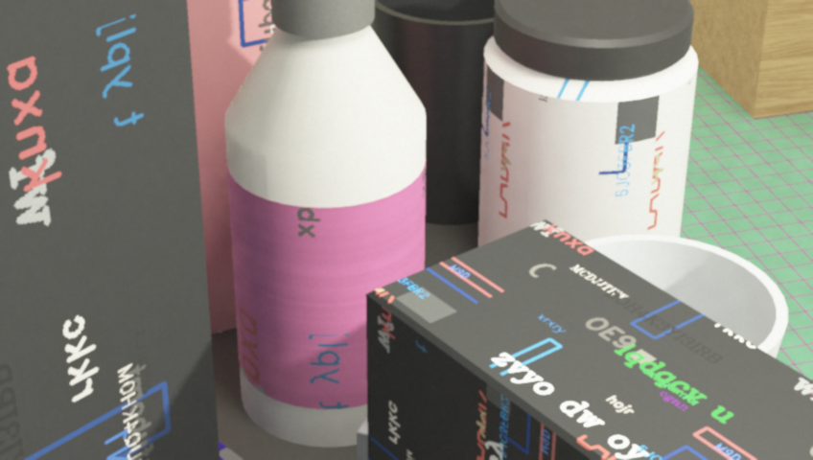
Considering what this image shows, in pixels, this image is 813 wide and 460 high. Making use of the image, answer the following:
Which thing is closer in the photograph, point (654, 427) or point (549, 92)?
point (654, 427)

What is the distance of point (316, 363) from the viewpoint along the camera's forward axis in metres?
0.493

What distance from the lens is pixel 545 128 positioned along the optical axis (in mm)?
536

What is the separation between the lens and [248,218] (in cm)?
47.7

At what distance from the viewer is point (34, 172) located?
218mm

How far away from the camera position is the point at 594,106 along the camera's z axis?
0.527 metres

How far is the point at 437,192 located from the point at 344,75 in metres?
0.167

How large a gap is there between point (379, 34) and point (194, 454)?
347mm

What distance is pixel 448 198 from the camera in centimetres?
62.0

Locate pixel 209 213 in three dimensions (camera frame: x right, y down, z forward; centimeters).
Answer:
(-6.6, -0.6, 53.8)

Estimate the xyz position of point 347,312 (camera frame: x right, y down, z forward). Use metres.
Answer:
(-0.018, 0.025, 0.484)

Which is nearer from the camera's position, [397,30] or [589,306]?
[589,306]

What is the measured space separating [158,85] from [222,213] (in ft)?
1.024

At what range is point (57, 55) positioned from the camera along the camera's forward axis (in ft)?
0.702

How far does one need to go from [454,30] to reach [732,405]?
0.368 meters

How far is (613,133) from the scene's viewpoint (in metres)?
0.532
